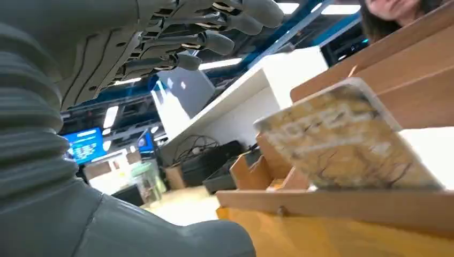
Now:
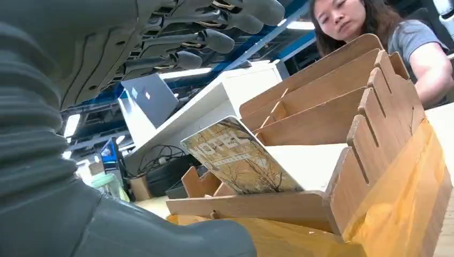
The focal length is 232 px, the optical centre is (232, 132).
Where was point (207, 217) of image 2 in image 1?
[272, 214]
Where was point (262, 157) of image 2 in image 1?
[383, 141]
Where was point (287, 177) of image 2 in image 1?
[419, 169]
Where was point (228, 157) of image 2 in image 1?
[324, 141]
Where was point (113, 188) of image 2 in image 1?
[150, 176]
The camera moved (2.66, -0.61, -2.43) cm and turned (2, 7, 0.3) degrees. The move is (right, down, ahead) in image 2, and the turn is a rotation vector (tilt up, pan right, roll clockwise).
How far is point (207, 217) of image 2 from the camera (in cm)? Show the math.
Match in image 1: (272, 214)
Lens distortion: small
Without the rotation = (272, 214) rotated by (-2, -7, -0.3) degrees = (244, 222)
Shift in x = 244 − 207 = 37 px
Pixels from centre = 244 − 232 = 12 px
Depth = (focal length × move right − pixels from centre × move ahead) / shift = (232 × 2.66 − 12 × (-2.43)) / 37 = (617.12 − (-29.16)) / 37 = 646.28 / 37 = 17.5 cm
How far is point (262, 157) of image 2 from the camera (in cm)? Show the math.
Match in image 1: (383, 141)
Lens distortion: small
Without the rotation = (383, 141) rotated by (-2, -7, -0.3) degrees = (346, 148)
Shift in x = 346 − 262 = 84 px
Pixels from centre = 346 − 232 = 114 px
Depth = (focal length × move right − pixels from centre × move ahead) / shift = (232 × 2.66 − 114 × (-2.43)) / 84 = (617.12 − (-277.02)) / 84 = 894.14 / 84 = 10.6 cm
